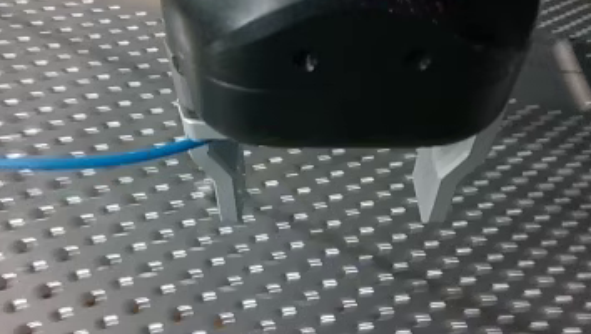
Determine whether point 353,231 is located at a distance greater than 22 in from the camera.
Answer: no
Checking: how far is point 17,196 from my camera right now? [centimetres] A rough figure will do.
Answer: 26 cm
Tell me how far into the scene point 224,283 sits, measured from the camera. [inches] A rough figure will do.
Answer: 10 in
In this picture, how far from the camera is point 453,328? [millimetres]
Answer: 262 mm
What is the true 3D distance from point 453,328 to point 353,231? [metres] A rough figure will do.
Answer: 0.07 m
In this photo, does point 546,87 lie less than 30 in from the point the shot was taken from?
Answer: yes
